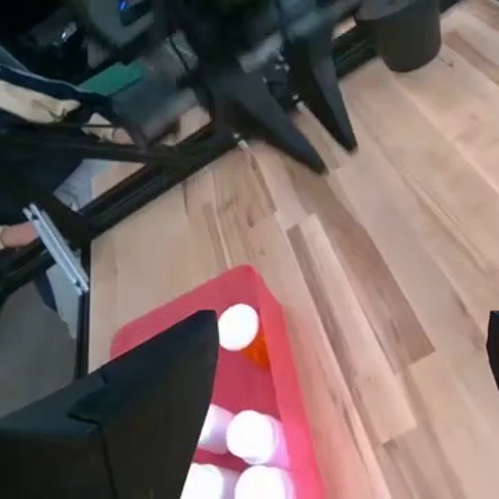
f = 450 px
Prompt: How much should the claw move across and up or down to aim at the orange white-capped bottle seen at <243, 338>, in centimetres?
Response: 7.9 cm left / 16.9 cm down.

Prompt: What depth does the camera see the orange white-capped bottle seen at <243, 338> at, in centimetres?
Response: 41.9 cm.

